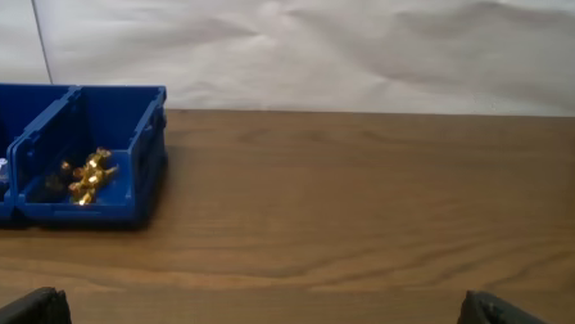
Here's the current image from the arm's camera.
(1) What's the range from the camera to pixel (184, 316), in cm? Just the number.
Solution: 29.4
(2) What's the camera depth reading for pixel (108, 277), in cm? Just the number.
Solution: 32.2
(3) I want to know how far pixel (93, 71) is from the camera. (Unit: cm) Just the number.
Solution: 54.1
